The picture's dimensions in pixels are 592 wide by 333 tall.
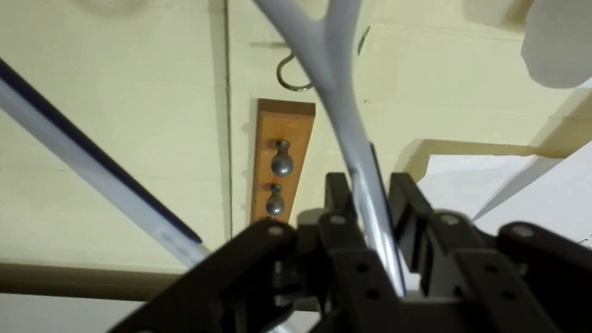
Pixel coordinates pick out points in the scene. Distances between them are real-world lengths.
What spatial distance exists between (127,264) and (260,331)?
72.7cm

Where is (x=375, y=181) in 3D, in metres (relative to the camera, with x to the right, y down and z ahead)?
(0.030, 0.006, 0.163)

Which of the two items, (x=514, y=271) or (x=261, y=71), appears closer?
(x=514, y=271)

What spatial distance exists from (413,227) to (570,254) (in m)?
0.043

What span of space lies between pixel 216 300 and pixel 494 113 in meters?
0.348

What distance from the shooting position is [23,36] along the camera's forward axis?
0.310 metres

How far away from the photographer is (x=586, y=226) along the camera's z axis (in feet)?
1.844

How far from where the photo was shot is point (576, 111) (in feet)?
1.218

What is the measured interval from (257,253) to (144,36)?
0.821ft

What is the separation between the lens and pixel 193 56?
0.324 metres

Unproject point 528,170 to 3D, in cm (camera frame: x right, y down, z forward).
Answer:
(23.0, 0.4, 43.5)

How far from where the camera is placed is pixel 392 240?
0.165 m

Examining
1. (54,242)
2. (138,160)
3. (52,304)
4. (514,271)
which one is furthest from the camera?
(52,304)

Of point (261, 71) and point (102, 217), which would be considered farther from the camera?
point (102, 217)

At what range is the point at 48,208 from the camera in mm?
572

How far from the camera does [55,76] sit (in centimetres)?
34.7

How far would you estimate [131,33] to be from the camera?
0.305 m
